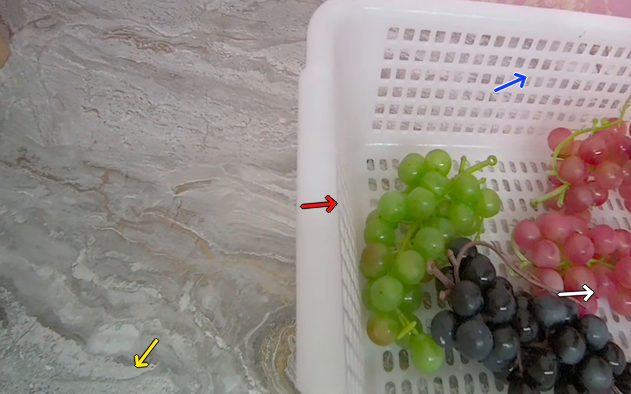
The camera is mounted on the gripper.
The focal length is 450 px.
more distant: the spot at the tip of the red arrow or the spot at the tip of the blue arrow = spot at the tip of the blue arrow
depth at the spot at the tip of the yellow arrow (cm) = 26.8
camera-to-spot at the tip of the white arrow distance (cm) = 25.1
